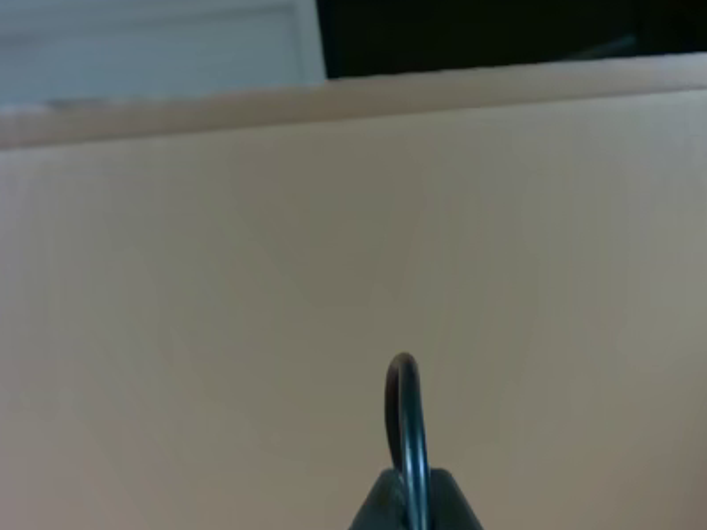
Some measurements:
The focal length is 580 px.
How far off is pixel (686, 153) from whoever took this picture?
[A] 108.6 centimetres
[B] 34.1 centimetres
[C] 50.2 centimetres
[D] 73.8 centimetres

[C]

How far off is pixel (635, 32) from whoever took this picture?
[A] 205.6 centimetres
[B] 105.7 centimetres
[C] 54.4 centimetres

[A]

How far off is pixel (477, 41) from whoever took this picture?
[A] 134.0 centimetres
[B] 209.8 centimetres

[B]

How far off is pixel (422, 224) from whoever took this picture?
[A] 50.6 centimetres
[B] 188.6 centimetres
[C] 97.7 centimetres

[A]

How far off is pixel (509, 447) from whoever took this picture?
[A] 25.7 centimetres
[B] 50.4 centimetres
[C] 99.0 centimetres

[B]

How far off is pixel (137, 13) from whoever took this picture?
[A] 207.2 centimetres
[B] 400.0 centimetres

[A]

